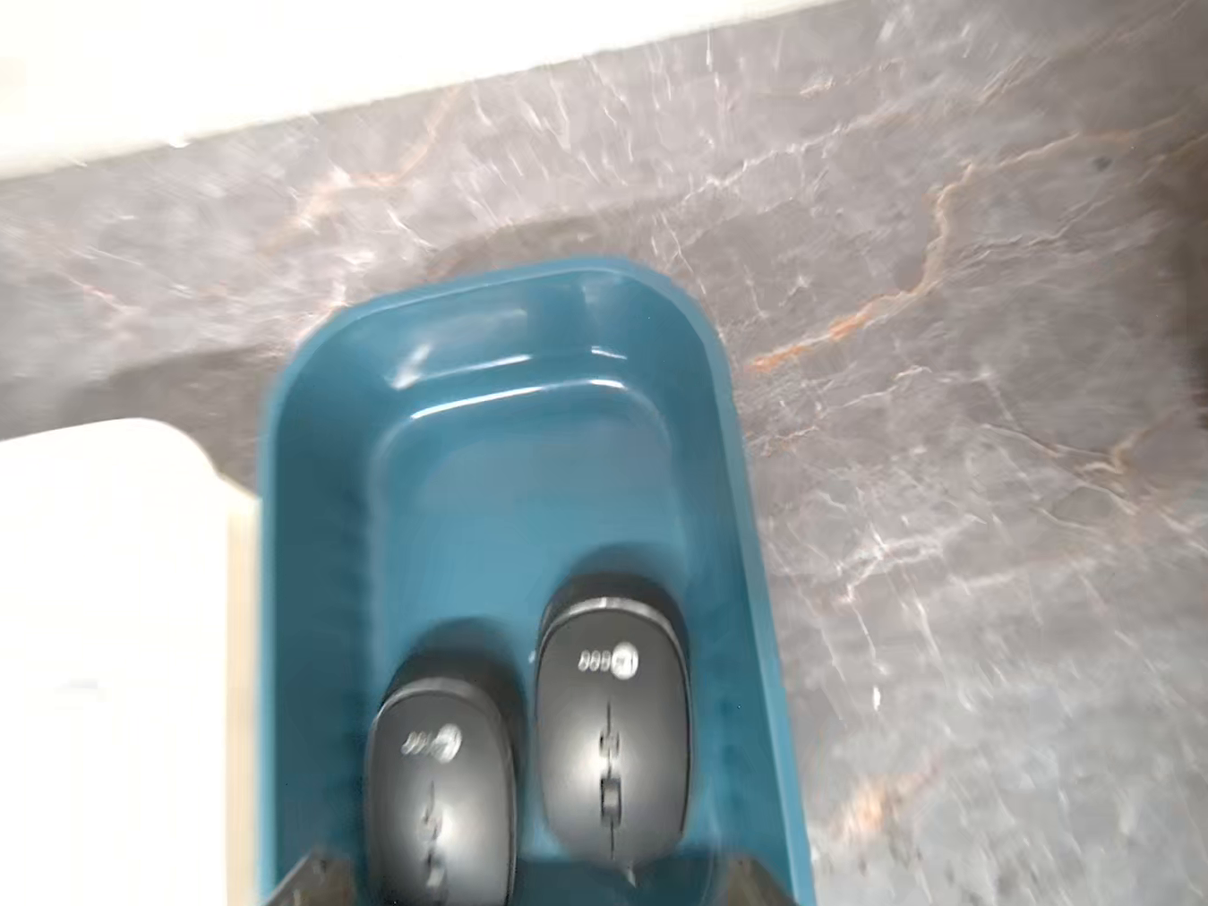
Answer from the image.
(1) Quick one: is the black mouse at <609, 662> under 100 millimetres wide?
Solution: yes
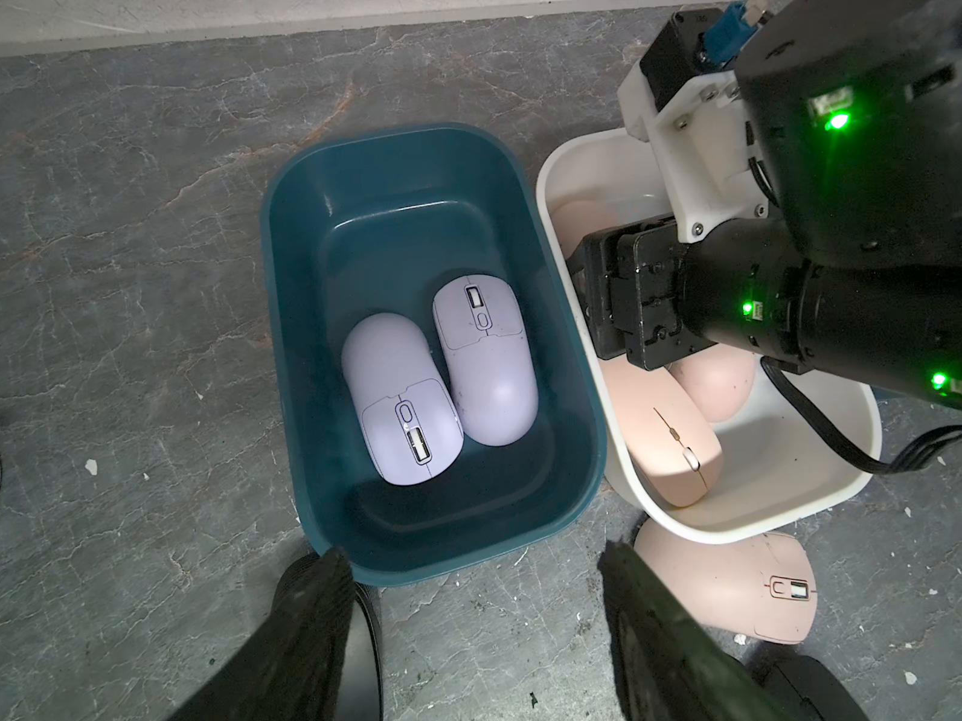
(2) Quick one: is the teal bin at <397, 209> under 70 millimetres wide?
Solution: no
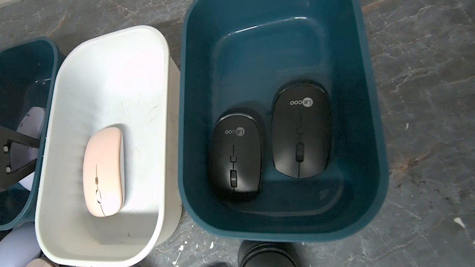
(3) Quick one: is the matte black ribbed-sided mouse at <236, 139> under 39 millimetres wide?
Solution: no
